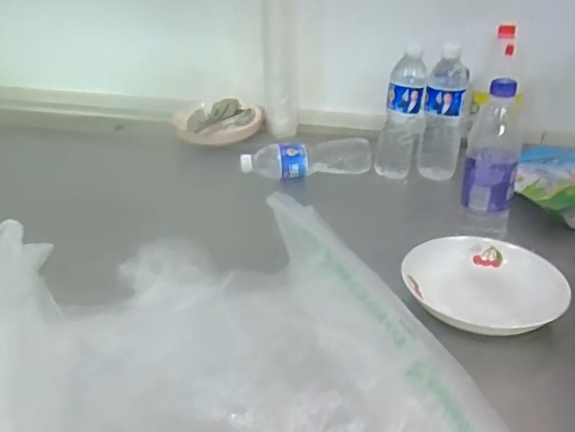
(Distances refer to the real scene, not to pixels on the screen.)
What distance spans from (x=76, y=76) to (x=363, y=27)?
2.072ft

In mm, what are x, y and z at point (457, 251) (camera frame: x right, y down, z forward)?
(225, 47, 745)

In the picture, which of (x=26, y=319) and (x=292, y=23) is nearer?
(x=26, y=319)

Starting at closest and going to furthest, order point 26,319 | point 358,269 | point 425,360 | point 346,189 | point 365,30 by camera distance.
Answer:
point 425,360 → point 26,319 → point 358,269 → point 346,189 → point 365,30

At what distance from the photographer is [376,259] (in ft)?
3.52

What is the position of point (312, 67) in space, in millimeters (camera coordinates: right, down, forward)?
(53, -313, 1192)

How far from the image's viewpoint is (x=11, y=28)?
121.4cm

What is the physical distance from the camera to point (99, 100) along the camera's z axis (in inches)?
48.95

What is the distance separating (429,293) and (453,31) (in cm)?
63.3

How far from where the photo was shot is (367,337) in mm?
537

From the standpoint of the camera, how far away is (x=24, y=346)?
0.54 m

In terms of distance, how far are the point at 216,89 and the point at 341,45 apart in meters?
0.29

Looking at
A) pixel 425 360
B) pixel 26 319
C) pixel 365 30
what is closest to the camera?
pixel 425 360

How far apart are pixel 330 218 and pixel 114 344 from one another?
21.27 inches

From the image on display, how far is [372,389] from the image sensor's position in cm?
48.6

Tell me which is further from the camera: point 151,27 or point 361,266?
point 151,27

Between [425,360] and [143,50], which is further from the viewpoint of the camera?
[143,50]

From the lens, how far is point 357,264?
64.2 centimetres

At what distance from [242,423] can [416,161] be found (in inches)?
25.26

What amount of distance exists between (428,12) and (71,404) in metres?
0.94

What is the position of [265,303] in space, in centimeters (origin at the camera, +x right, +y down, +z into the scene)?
(-2.3, 9.4, 60.4)

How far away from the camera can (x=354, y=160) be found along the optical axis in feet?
3.49

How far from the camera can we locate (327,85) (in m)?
1.21
